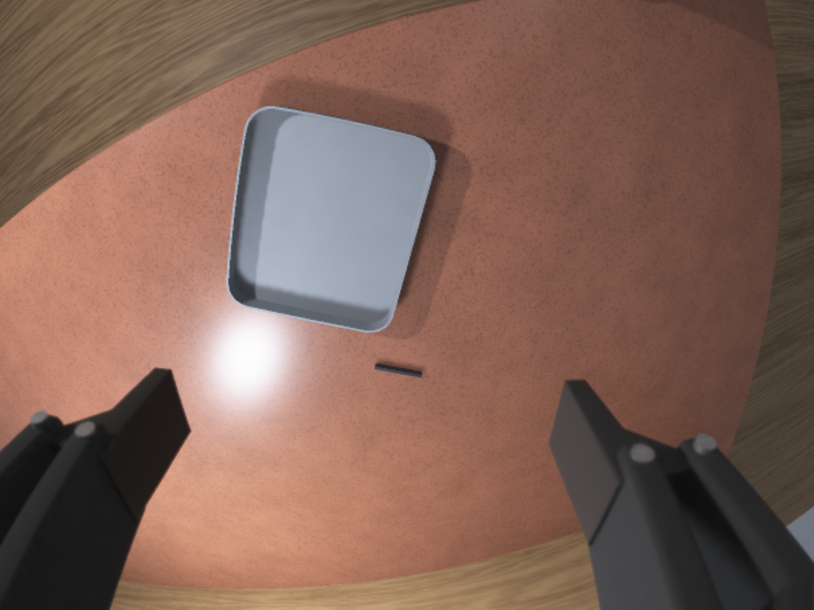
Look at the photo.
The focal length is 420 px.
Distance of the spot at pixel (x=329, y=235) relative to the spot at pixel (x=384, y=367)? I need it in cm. 16.6
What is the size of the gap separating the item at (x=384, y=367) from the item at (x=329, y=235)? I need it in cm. 5.3
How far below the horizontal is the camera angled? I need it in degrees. 62
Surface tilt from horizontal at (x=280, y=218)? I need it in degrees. 0
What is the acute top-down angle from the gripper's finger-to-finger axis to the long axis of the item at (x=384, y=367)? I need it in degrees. 14
